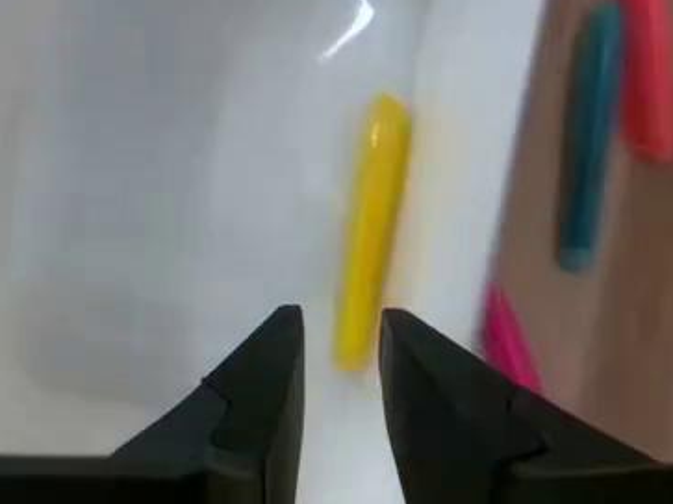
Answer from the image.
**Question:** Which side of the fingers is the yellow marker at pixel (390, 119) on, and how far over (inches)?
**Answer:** Estimate: 0.8 inches right.

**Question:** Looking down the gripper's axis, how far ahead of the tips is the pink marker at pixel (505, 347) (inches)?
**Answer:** That'd be 3.1 inches.

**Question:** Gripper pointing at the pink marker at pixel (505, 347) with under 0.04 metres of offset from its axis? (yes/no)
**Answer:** No.

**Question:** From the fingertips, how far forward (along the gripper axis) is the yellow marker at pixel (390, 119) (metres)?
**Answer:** Something like 0.099 metres.

